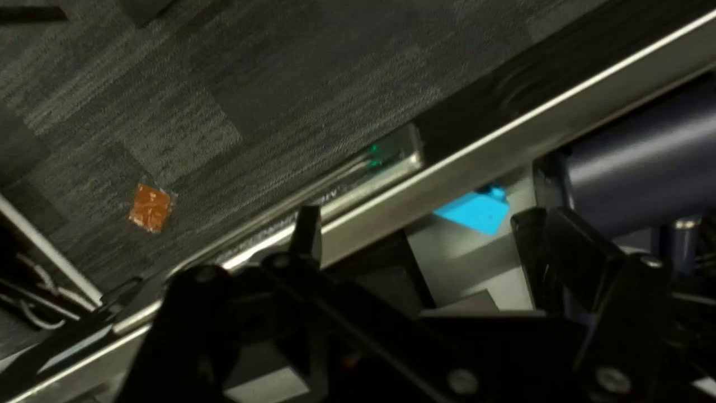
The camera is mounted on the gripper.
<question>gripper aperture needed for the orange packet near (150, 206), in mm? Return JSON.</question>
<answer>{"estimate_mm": 116}</answer>
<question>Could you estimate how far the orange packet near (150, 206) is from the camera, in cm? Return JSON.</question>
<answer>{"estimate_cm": 131.3}</answer>
